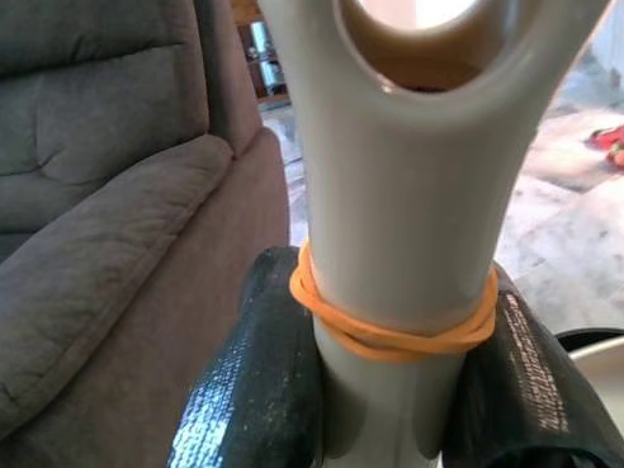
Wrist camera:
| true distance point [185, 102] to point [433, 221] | 39.5 inches |
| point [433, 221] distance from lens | 2.6 inches |
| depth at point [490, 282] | 2.5 inches |
